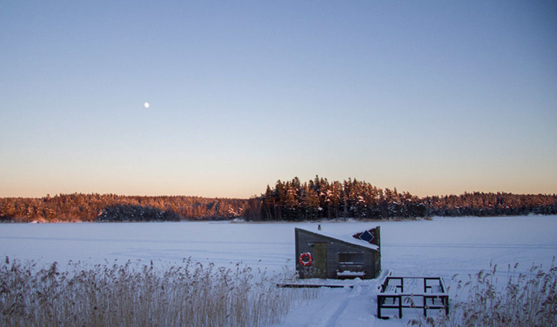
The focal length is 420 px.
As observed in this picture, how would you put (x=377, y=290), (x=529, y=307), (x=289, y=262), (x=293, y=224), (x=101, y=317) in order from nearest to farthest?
(x=101, y=317)
(x=529, y=307)
(x=377, y=290)
(x=289, y=262)
(x=293, y=224)

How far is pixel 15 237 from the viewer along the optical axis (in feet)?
143

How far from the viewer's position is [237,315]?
872 centimetres

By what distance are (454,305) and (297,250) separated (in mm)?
6844

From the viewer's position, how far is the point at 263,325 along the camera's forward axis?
8.88 metres

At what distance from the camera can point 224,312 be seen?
905cm

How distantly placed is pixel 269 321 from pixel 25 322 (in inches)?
183

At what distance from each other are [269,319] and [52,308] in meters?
4.50

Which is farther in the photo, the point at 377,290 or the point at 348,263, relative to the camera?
the point at 348,263

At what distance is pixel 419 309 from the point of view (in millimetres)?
10922

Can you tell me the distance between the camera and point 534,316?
25.8 feet

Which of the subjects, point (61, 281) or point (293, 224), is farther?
point (293, 224)

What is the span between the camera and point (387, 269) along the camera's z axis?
18.0 meters

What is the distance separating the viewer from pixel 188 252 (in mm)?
26078

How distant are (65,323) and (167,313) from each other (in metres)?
1.95

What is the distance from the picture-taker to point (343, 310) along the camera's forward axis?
10352mm

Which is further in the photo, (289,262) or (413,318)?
(289,262)

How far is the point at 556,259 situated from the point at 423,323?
14282 mm

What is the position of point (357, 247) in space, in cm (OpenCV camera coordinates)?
(285, 304, 1533)

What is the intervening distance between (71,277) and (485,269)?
15842 millimetres

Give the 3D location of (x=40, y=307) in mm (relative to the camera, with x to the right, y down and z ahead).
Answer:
(-4694, 2838, 8344)

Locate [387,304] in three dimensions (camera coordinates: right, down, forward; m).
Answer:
(3.06, 3.94, 11.82)

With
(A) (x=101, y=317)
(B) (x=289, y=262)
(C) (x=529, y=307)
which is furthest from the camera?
(B) (x=289, y=262)
